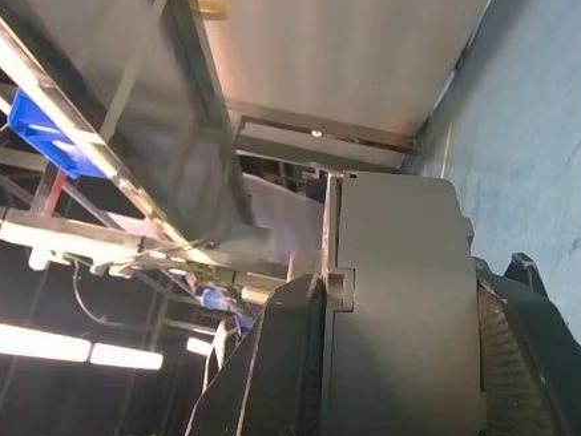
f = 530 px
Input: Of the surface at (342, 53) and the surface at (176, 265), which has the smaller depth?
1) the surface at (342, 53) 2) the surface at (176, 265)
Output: 1
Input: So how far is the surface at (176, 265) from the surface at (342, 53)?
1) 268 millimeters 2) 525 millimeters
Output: 2
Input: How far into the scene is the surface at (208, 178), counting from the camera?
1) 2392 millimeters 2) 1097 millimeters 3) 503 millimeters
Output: 2
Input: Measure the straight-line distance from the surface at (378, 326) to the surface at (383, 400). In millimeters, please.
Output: 11 millimeters.
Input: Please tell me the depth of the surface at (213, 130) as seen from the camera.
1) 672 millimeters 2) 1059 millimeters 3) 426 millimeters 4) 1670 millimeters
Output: 2
